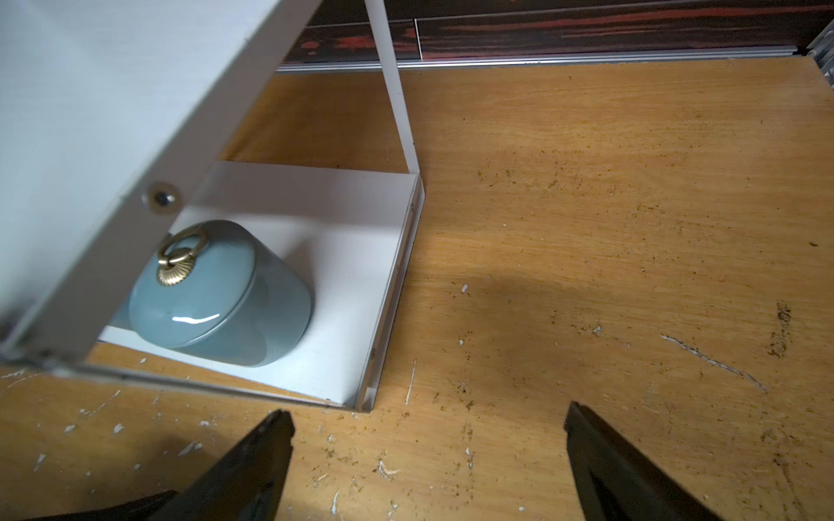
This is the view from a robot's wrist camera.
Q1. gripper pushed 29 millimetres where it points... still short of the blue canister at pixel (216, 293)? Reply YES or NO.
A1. YES

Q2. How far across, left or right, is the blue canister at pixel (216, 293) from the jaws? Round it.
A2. Left by 4 inches

